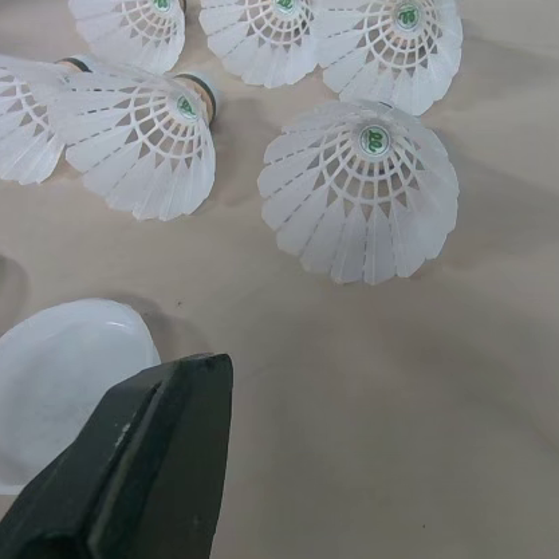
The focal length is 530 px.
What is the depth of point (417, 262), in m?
0.18
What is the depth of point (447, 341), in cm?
15.7
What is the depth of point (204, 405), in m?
0.08
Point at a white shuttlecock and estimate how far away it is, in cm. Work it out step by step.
Location: (358, 184)
Endpoints: (262, 193), (457, 193)
Size in pixels = 457 - 262 = 195 px
Actual size ≈ 7.4 cm
Distance from the camera = focal length × actual size / size in pixels = 530 × 7.4 / 195 = 20.1 cm
